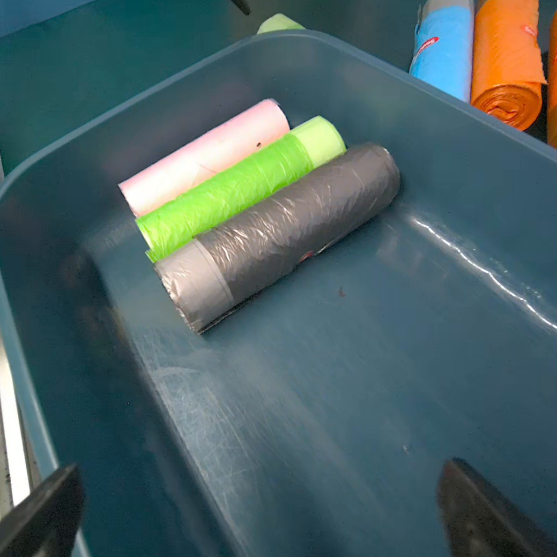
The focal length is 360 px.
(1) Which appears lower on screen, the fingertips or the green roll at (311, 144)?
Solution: the fingertips
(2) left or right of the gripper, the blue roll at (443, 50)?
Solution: right
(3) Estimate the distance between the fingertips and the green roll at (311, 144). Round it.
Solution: 21 cm
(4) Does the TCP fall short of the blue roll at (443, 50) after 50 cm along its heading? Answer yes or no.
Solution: no
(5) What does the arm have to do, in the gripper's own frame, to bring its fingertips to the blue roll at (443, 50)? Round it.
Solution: right 15 cm, up 12 cm and forward 27 cm
